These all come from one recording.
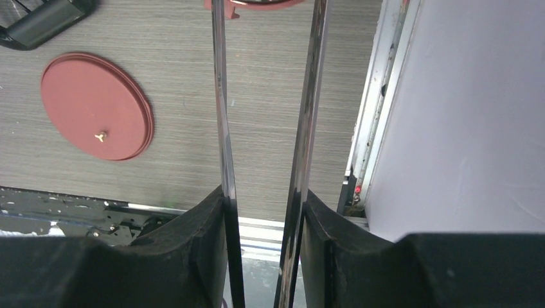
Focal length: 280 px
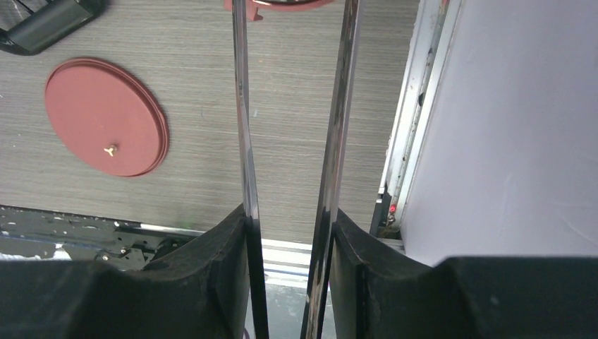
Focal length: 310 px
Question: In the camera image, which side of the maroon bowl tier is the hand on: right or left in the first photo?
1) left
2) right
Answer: 2)

